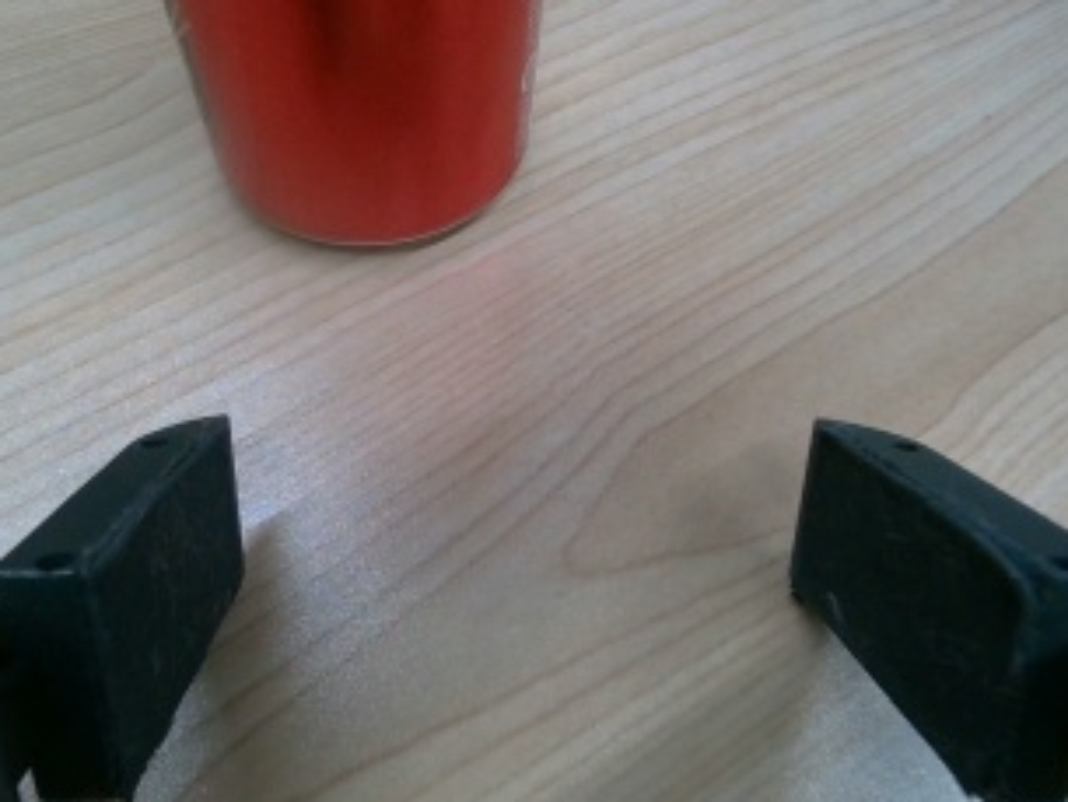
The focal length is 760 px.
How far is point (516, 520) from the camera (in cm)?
10.8
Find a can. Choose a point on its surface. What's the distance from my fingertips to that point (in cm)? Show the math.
Where the fingertips would meet: pixel (509, 471), depth ≈ 11.4 cm
Can: pixel (362, 113), depth ≈ 10.8 cm
Ahead = object depth − fingertip depth = 10.8 − 11.4 = -0.6 cm
Right of the fingertips ≈ -2.1 cm
Down from the fingertips ≈ -5.1 cm
Straight-line distance = √(ahead² + right² + down²) = √((-0.6)² + (-2.1)² + (-5.1)²) = 5.5 cm
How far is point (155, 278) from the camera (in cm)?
12.8
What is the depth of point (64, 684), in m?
0.061
